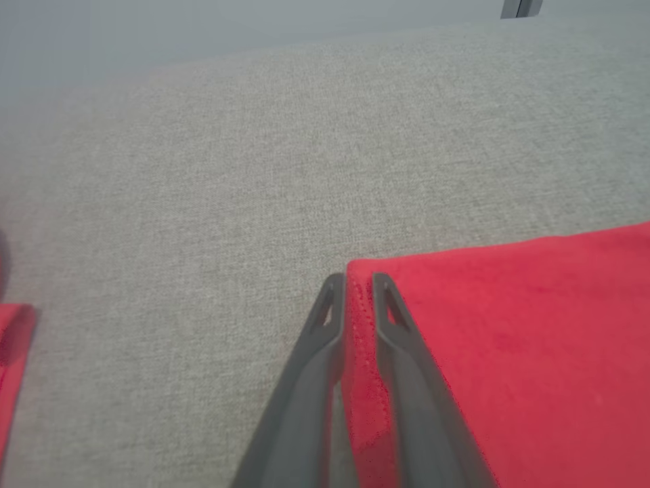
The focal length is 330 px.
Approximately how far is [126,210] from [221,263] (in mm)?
62

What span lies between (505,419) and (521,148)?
0.118 m

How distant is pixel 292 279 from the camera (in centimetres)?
12.7

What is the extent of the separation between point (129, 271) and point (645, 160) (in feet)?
0.735

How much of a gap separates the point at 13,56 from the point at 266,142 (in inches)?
22.12

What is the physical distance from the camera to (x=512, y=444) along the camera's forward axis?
0.274 ft

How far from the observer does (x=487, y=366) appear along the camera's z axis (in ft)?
0.311

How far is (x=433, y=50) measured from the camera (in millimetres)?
222

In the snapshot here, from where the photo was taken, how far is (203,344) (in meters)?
0.120

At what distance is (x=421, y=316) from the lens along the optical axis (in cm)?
10.5

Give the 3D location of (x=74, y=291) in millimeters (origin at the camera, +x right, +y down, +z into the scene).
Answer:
(-98, 19, 142)

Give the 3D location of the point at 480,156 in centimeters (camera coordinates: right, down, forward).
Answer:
(7.0, -4.0, 14.7)

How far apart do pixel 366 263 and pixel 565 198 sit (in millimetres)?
87

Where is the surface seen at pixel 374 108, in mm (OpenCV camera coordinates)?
(27, -74, 182)

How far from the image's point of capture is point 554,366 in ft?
0.300

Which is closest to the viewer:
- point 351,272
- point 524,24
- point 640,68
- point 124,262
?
point 351,272

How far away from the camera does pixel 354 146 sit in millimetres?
165

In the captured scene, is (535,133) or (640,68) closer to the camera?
(535,133)

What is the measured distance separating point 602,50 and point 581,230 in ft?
0.538

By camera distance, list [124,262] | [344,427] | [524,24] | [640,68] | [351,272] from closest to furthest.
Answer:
1. [344,427]
2. [351,272]
3. [124,262]
4. [640,68]
5. [524,24]

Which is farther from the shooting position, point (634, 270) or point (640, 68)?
point (640, 68)

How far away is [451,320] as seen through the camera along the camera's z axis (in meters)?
0.103

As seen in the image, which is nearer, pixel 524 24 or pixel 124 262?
pixel 124 262
